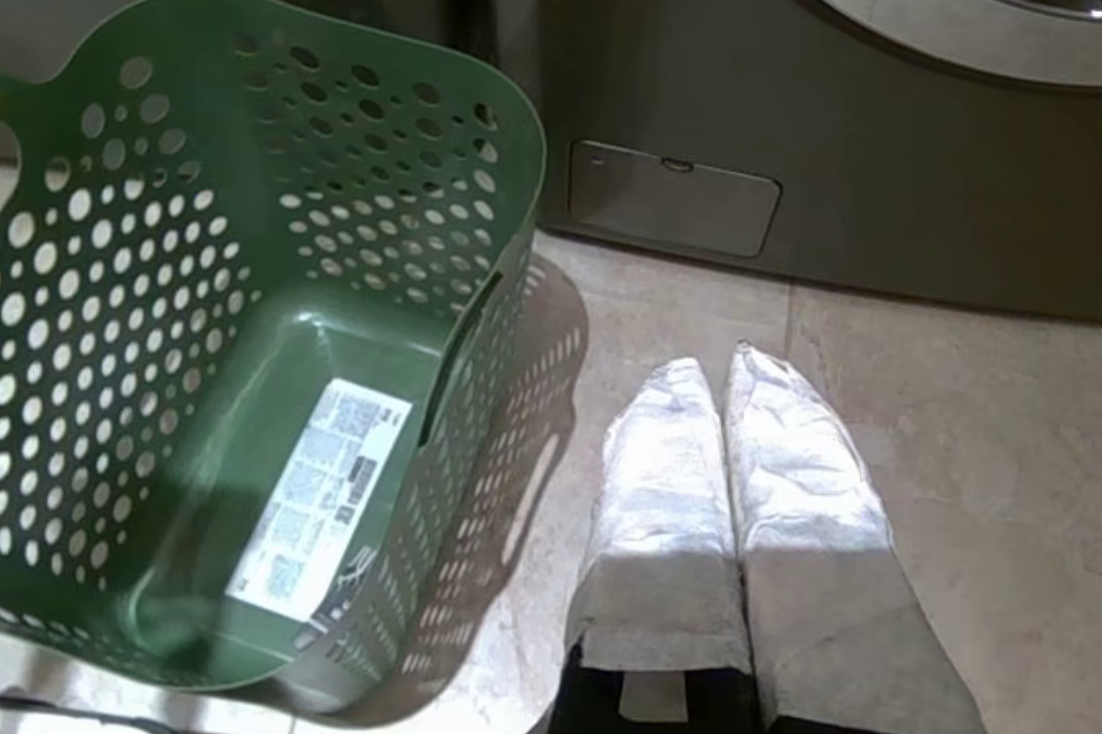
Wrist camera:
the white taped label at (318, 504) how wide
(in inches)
Close to 2.8 in.
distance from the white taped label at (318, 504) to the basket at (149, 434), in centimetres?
approx 13.3 cm
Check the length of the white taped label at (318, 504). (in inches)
It comes to about 7.5 in.
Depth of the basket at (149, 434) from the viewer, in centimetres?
Approximately 77.6 cm.
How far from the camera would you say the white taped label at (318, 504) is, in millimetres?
Around 835 mm.
